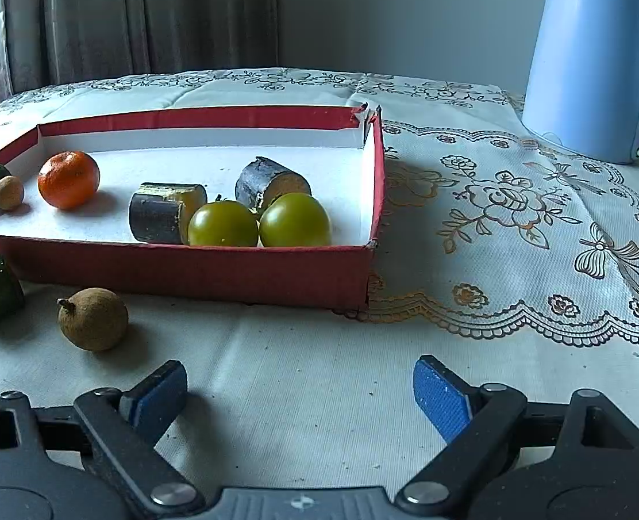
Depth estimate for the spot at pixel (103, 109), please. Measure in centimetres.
About 47.3 cm

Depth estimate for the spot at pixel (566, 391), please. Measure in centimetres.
About 15.0 cm

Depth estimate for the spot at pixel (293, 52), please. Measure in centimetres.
About 124.1 cm

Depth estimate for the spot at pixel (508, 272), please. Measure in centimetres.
About 21.6 cm

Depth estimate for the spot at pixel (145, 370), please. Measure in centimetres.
About 15.9 cm

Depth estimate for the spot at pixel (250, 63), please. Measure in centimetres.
About 123.7 cm

